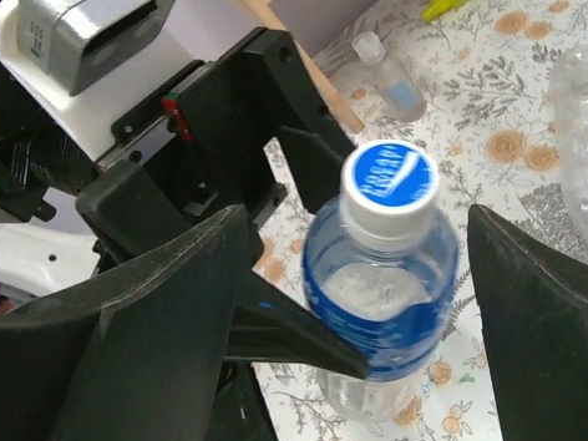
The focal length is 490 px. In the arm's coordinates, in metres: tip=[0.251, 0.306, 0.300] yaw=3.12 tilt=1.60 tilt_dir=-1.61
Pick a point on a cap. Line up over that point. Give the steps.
Cap: at (389, 189)
Spot straight below the gripper: (363, 225)
Error right in the picture: about 0.012 m
Error up in the picture: about 0.005 m
Picture right, in the arm's axes = (cos(yaw), sin(yaw)) = (cos(3.12), sin(3.12)) = (-1.000, 0.022)
Picture up, in the arm's axes = (-sin(yaw), cos(yaw)) = (-0.022, -1.000)
Move = error right * picture right + error up * picture up = 0.012 * (-1.000, 0.022) + 0.005 * (-0.022, -1.000) = (-0.012, -0.005) m
New position = tip + move = (0.251, 0.306) + (-0.012, -0.005) = (0.239, 0.301) m
Length of the move = sqrt((-0.012)^2 + (-0.005)^2) = 0.013 m
Lined up before the move (within 0.02 m)? 0.013 < 0.02, so yes
